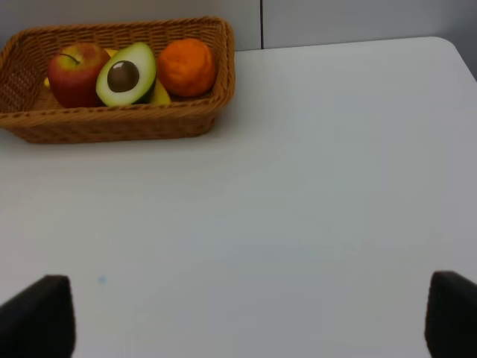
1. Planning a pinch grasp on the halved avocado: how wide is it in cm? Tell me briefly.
Around 6.8 cm across.
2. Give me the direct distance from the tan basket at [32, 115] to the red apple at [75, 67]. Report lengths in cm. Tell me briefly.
Looks like 7.7 cm.
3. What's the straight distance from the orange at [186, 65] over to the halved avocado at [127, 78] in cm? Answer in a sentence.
That's roughly 8.0 cm.
